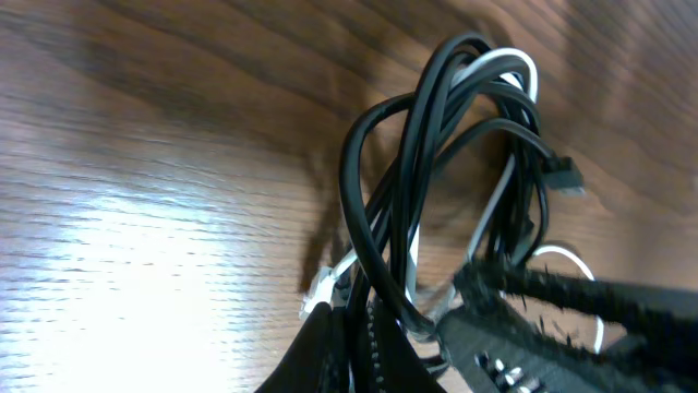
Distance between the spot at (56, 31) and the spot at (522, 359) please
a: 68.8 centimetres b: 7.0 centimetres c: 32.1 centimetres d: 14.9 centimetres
d
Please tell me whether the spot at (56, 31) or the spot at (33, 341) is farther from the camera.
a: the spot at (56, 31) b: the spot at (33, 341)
b
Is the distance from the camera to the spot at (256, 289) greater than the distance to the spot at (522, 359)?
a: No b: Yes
b
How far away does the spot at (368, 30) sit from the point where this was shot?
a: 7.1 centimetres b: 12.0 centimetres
b
